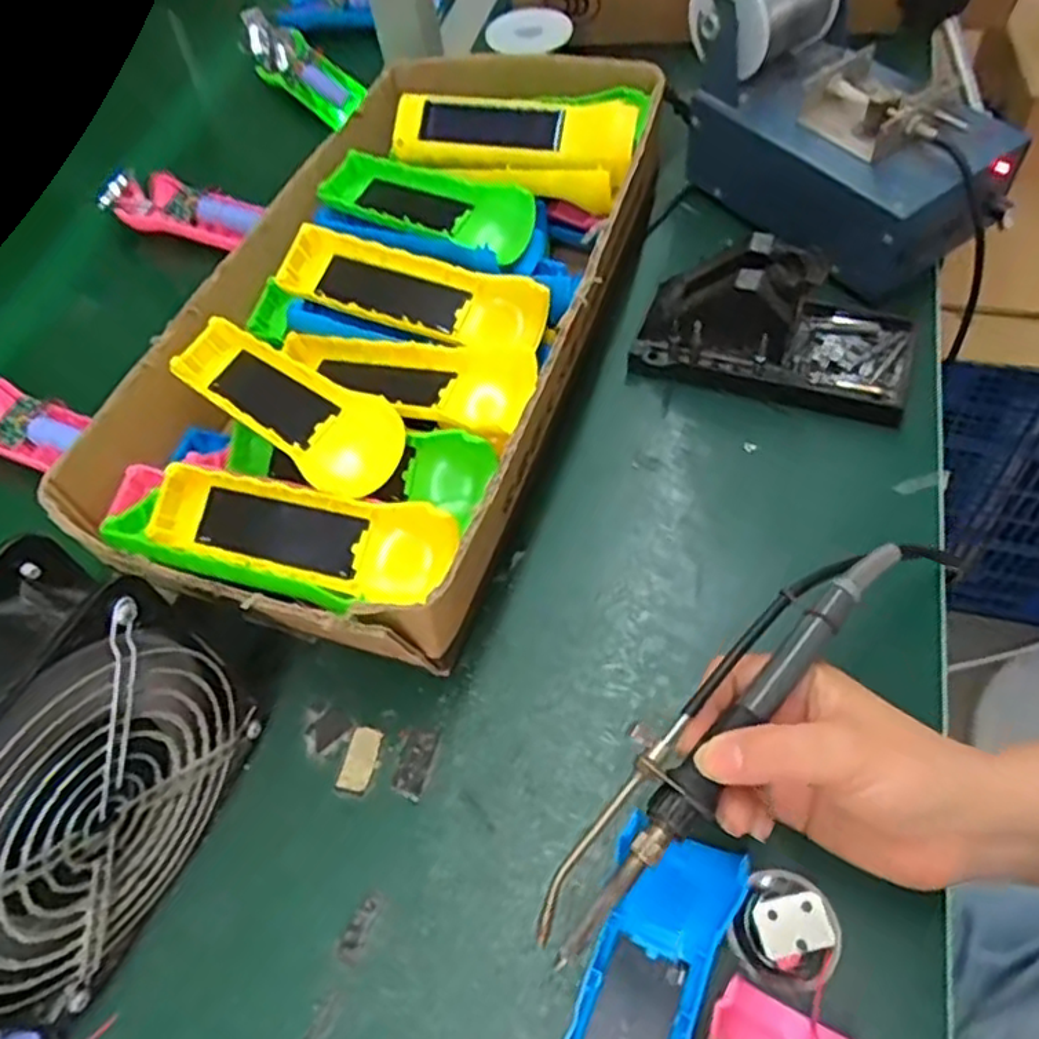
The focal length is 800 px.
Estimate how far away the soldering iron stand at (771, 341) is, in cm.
46.6
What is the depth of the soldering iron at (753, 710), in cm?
30.0
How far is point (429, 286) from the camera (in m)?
0.435
